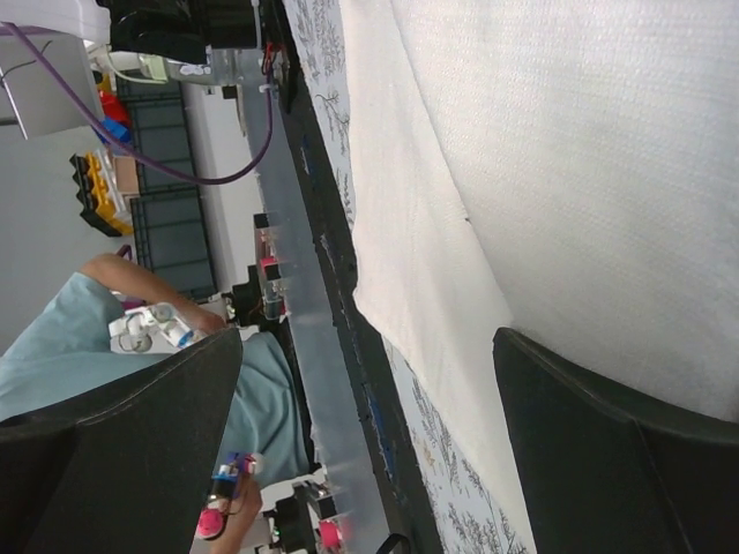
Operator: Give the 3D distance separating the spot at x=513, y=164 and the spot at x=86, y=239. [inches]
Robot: 108.9 inches
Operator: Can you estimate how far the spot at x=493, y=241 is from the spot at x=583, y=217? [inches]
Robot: 1.6 inches
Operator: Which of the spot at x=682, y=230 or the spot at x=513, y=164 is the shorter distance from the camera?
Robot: the spot at x=682, y=230
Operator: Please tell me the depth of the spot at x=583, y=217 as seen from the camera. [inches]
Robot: 4.4 inches
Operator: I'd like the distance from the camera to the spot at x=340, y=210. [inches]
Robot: 13.3 inches
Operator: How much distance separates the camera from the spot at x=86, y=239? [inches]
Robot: 94.7 inches
